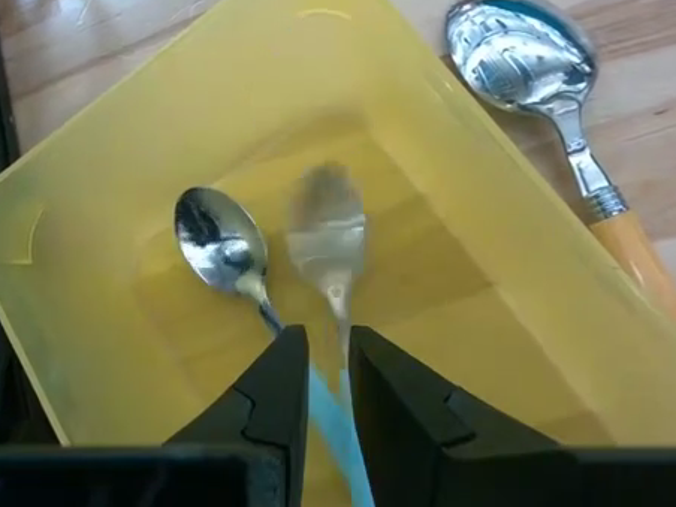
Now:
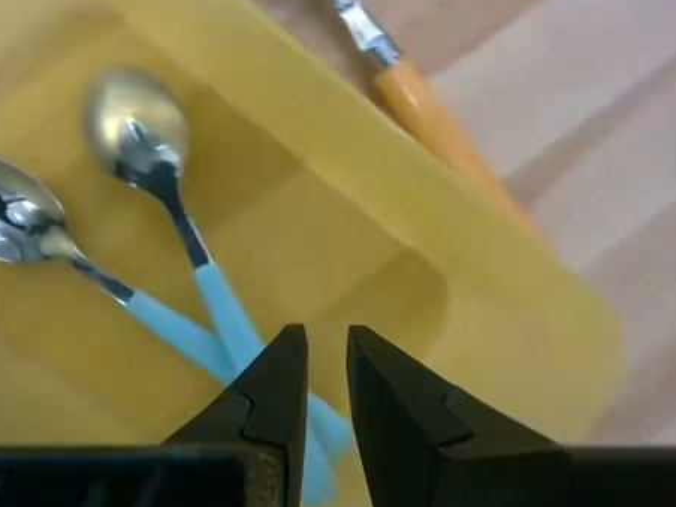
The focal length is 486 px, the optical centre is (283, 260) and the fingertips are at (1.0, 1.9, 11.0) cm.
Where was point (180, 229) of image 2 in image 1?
[338, 318]
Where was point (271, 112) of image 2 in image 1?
[473, 232]
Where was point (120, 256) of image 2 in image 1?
[297, 319]
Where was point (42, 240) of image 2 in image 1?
[240, 276]
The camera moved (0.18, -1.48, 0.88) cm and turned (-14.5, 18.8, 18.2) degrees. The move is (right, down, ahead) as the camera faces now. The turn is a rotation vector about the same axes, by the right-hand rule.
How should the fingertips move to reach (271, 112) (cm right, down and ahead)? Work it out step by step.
Same point in image 1: (473, 232)
Lens distortion: small
Corrected for the turn = (473, 232) rotated by (14.5, -18.8, -18.2) degrees = (275, 77)
Disparity in y = 77 − 112 = -35 px
Pixels from centre = 77 − 260 = -183 px
Depth = (focal length × move down − pixels from centre × move ahead) ÷ disparity = (486 × (-1.48) − (-183) × 0.88) ÷ (-35) = (-719.28 − (-161.04)) ÷ (-35) = -558.24 ÷ (-35) = 15.9 cm
Right of the camera = (x − centre x) × depth ÷ focal length = (271 − 283) × 15.9 ÷ 486 = -0.4 cm
Down from the camera = (y − centre y) × depth ÷ focal length = (112 − 260) × 15.9 ÷ 486 = -4.8 cm
From the fingertips = (right, down, depth) − fingertips = (-0.4, -4.8, 15.9) − (1.0, 1.9, 11.0) = (-1.4, -6.7, 4.9) cm
Would closing now pinch that exact spot? no
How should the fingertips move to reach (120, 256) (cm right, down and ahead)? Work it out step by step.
Same point in image 1: (297, 319)
Lens distortion: small
Corrected for the turn = (297, 319) rotated by (14.5, -18.8, -18.2) degrees = (134, 215)
Disparity in y = 215 − 256 = -41 px
Pixels from centre = 215 − 260 = -45 px
Depth = (focal length × move down − pixels from centre × move ahead) ÷ disparity = (486 × (-1.48) − (-45) × 0.88) ÷ (-41) = (-719.28 − (-39.6)) ÷ (-41) = -679.68 ÷ (-41) = 16.6 cm
Right of the camera = (x − centre x) × depth ÷ focal length = (120 − 283) × 16.6 ÷ 486 = -5.6 cm
Down from the camera = (y − centre y) × depth ÷ focal length = (256 − 260) × 16.6 ÷ 486 = -0.1 cm
From the fingertips = (right, down, depth) − fingertips = (-5.6, -0.1, 16.6) − (1.0, 1.9, 11.0) = (-6.6, -2.0, 5.6) cm
Would closing now pinch that exact spot? no
